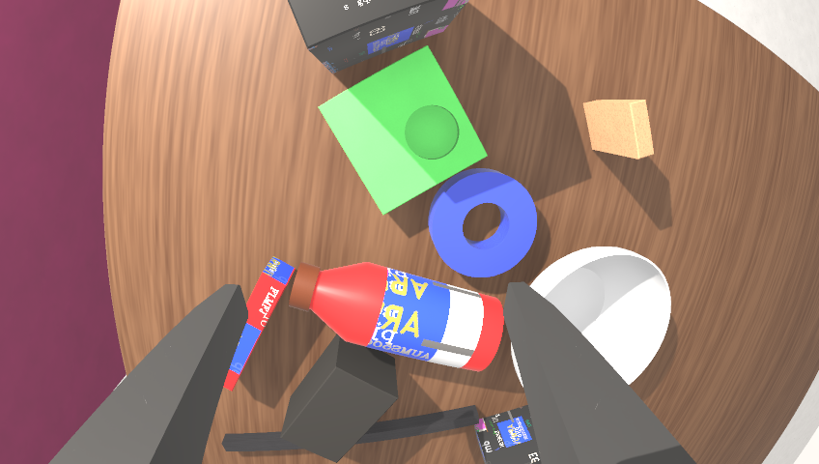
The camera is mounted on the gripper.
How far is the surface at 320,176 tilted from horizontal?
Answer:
0 deg
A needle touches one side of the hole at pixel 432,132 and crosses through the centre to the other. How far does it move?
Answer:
33 mm
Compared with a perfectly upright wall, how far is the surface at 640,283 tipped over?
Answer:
29 deg
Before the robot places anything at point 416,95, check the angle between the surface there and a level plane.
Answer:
0 deg
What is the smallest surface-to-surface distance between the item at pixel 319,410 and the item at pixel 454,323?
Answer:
11 mm
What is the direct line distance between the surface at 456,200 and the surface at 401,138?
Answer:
52 mm
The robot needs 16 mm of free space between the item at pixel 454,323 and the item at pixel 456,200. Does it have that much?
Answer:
No
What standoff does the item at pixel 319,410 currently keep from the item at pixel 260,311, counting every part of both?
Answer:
46 mm
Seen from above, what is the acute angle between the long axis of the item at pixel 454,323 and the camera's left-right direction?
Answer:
19 deg
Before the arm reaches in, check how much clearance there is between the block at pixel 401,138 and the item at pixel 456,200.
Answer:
5 mm
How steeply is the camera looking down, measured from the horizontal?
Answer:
73 deg
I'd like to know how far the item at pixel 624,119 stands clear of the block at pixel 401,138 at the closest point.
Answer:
84 mm
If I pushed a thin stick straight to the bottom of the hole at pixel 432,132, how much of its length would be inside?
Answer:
5 mm
